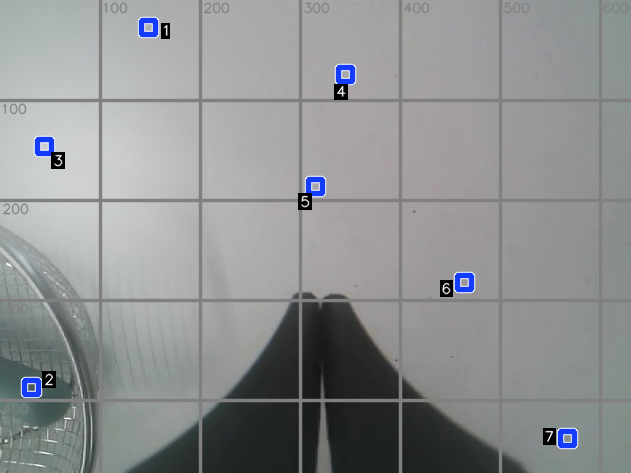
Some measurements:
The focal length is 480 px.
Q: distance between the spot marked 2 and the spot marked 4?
8.3 inches.
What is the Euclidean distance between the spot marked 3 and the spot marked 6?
8.8 inches.
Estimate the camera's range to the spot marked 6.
9.2 inches.
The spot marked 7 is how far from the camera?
9.3 inches.
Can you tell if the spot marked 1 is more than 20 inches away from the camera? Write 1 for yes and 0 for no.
0
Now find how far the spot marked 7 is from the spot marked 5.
6.8 inches.
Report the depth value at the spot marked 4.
9.0 inches.
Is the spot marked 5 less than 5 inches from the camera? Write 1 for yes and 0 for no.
0
